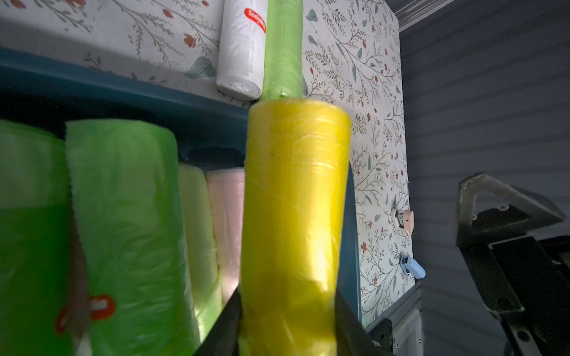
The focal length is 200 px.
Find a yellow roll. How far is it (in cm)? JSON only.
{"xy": [297, 147], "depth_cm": 6.6}
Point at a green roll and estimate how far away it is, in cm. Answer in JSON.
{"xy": [121, 153], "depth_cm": 8.6}
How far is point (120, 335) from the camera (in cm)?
8.1
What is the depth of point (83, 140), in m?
0.079
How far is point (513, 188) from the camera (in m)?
0.133
